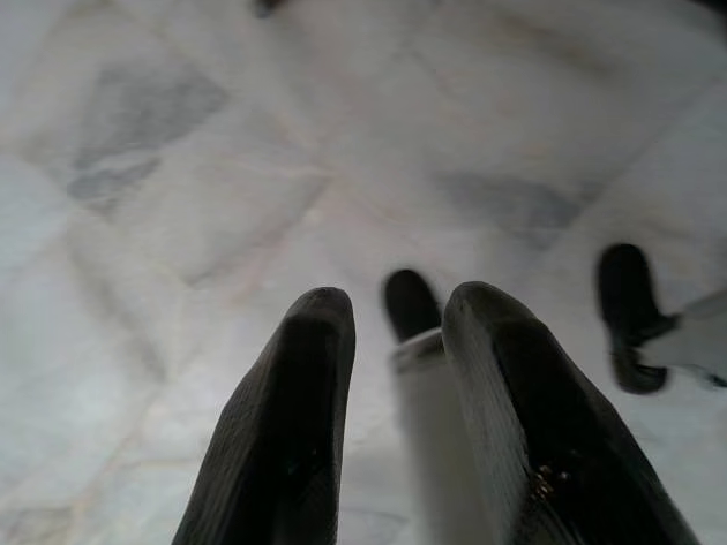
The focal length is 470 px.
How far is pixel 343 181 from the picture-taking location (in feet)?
2.107

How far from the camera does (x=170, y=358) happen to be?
666mm

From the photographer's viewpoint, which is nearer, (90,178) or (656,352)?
(656,352)

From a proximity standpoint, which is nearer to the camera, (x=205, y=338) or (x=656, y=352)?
(x=656, y=352)

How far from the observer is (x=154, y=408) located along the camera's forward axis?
2.198 feet

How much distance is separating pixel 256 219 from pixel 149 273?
6.80 inches

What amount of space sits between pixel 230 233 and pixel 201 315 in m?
0.123

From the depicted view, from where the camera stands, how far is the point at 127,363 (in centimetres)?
67.1

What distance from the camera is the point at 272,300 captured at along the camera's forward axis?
2.146 feet

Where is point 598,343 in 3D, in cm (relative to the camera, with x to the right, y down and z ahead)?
(31.6, 9.6, 62.8)

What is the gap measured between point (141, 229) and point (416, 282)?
39.2cm

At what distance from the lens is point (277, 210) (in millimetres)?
649

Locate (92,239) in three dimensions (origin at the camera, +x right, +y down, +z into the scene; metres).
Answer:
(-0.386, -0.048, 0.667)

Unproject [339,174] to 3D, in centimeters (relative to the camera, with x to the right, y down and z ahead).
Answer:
(-3.2, -13.4, 64.2)

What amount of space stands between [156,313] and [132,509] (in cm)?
28.8

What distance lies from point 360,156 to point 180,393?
0.419 meters

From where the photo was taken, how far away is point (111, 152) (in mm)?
664

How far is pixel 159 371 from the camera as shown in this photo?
2.190ft

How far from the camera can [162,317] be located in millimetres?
665

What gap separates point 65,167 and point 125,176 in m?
0.093

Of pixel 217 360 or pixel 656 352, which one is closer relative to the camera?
pixel 656 352
